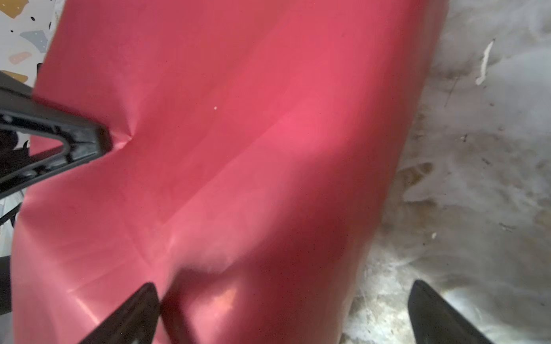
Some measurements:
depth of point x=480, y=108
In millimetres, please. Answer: 114 mm.
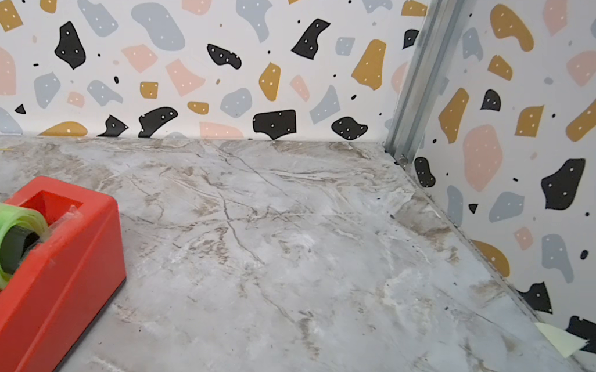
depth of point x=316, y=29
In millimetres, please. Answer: 484 mm.
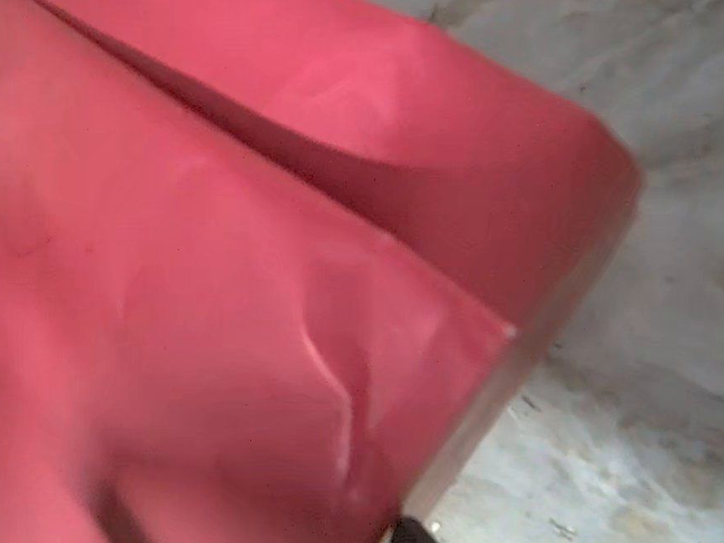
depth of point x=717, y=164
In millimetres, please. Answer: 138 mm.
